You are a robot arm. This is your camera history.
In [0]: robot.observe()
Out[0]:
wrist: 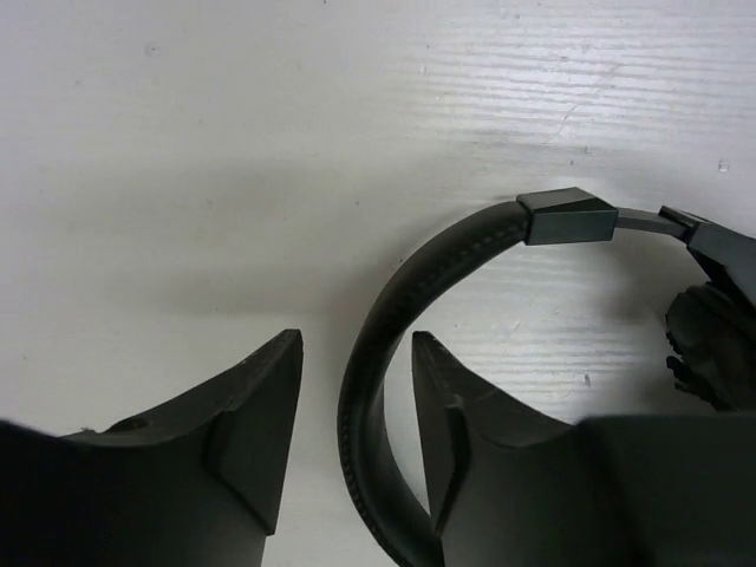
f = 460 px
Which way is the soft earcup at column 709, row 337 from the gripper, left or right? right
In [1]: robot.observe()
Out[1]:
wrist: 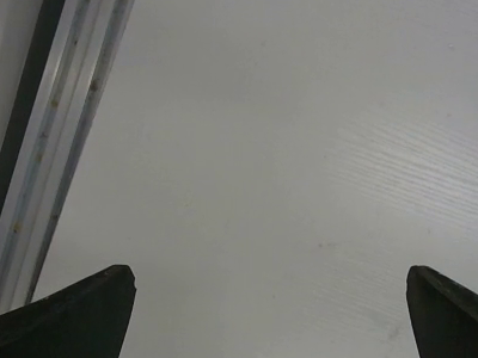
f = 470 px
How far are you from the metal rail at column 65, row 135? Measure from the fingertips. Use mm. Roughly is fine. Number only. 288
